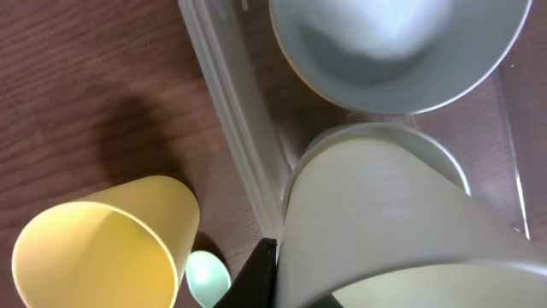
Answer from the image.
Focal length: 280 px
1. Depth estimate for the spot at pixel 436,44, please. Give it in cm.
16.9 centimetres
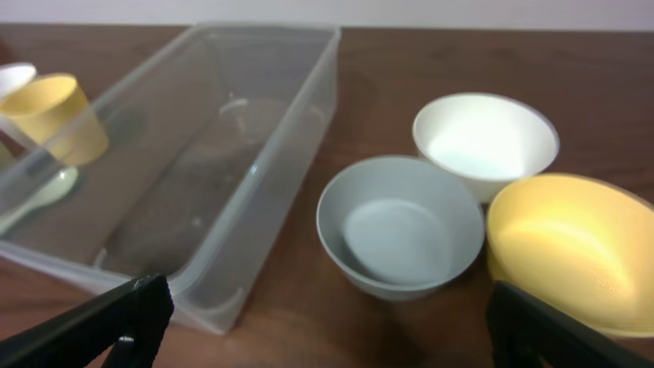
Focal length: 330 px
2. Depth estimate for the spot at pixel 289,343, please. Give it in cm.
23.9 centimetres
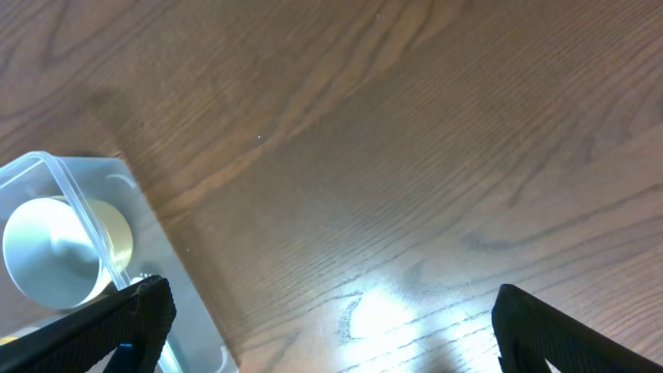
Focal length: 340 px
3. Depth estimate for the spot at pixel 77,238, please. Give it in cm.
38.7 centimetres
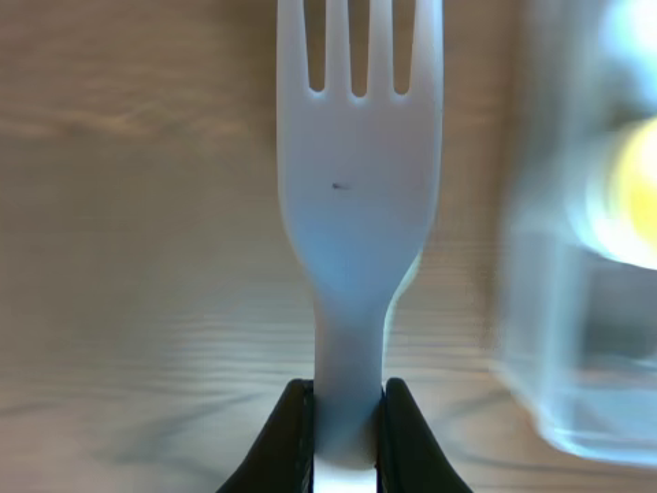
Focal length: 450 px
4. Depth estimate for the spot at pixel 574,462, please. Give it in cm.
34.3 centimetres
